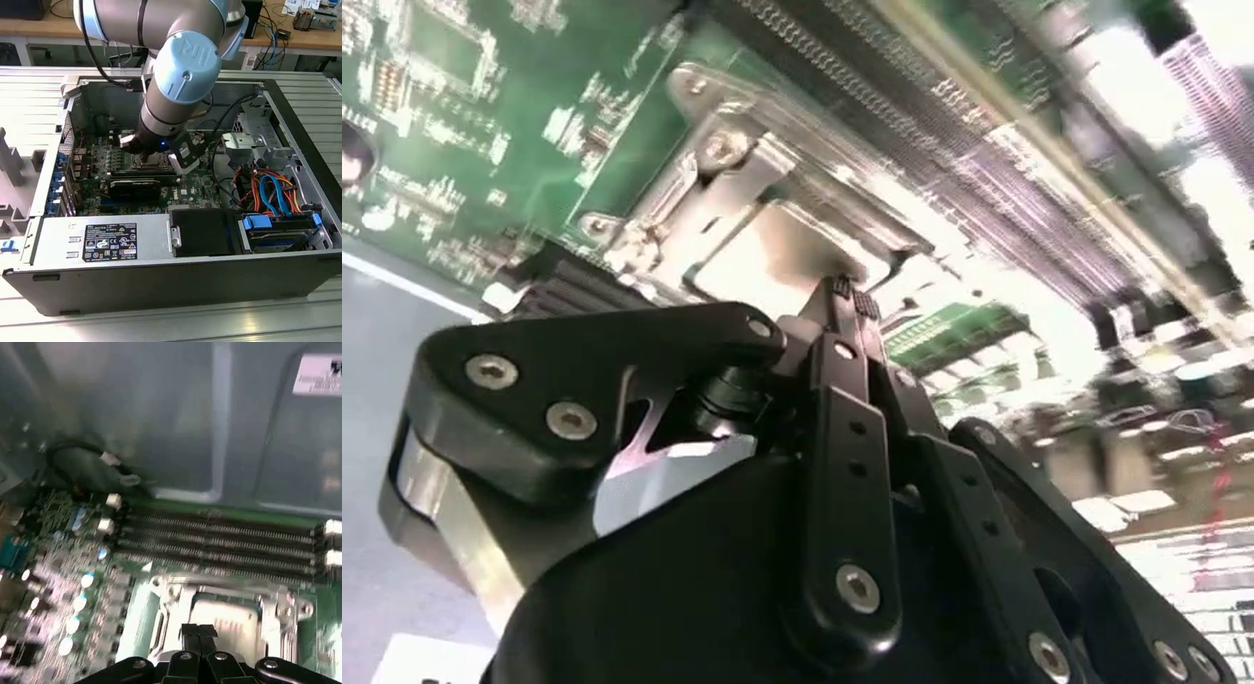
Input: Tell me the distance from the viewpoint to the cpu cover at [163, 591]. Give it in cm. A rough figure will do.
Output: ~18 centimeters
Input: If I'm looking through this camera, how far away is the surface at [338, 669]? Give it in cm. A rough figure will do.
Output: ~15 centimeters
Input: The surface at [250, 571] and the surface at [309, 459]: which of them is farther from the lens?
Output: the surface at [250, 571]
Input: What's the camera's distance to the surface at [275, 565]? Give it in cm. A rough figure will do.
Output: ~18 centimeters
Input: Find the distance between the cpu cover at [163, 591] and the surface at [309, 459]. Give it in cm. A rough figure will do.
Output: ~12 centimeters
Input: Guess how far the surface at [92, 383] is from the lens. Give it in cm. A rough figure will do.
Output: ~14 centimeters
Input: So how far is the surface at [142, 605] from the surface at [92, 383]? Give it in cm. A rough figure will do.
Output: ~13 centimeters
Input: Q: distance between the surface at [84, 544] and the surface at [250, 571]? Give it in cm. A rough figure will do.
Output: ~12 centimeters
